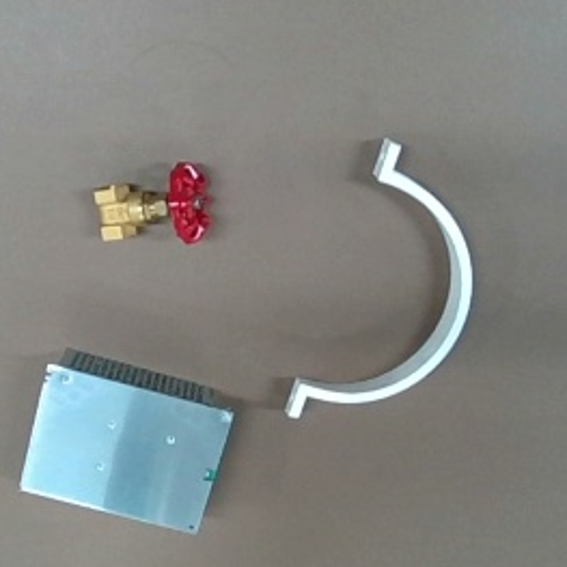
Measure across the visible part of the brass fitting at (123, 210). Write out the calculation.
True size ≈ 4.5 cm
Endpoints: (99, 215), (167, 203)
Apparent size = √((167 - 99)² + (215 - 203)²) = 69 px
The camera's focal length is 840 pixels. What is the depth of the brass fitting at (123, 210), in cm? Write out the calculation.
Distance from the camera = focal length × true size / apparent size = 840 × 4.5 / 69 = 54.8 cm
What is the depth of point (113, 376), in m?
0.573
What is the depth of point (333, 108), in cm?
54.8
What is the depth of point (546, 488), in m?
0.618
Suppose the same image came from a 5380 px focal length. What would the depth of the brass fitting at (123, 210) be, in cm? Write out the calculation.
Distance from the camera = focal length × true size / apparent size = 5380 × 4.5 / 69 = 350.9 cm
